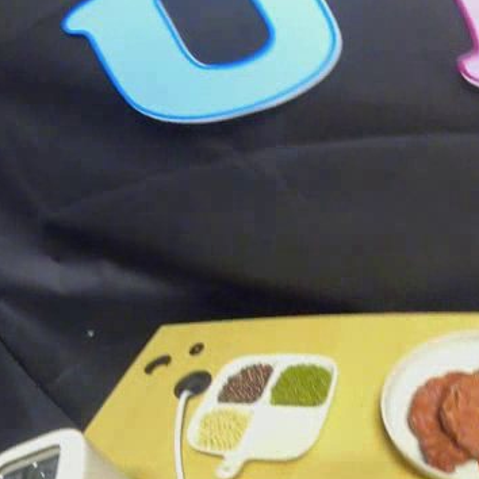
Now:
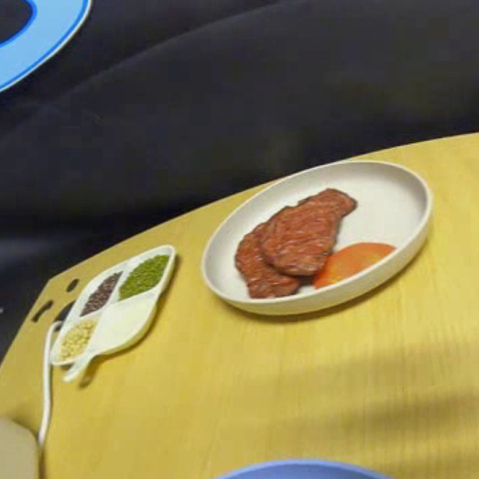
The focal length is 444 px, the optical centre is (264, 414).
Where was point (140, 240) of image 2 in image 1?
[284, 330]
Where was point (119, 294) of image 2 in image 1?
[273, 395]
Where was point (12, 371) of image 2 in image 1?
[121, 421]
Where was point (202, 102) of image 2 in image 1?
[401, 218]
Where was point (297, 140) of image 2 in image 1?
[458, 273]
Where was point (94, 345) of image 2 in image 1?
[247, 445]
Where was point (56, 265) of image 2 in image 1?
[170, 313]
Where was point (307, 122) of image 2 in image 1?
out of view
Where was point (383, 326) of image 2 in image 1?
out of view
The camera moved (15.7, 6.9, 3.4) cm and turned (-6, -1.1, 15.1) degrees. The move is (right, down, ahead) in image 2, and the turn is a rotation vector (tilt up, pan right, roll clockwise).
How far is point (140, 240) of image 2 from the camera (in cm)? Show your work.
In image 1: (284, 330)
Lens distortion: too large to triangulate
Estimated depth ~ 52.9 cm
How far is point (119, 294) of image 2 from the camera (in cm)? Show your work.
In image 1: (273, 395)
Lens distortion: too large to triangulate
Estimated depth ~ 43.3 cm
